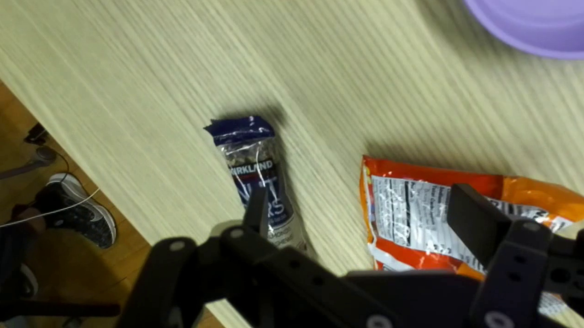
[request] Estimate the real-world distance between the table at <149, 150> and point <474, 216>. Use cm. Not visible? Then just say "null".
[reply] 21.6 centimeters
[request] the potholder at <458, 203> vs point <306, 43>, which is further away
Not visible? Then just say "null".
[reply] null
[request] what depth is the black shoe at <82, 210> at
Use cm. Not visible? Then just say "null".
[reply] 117.8 centimeters
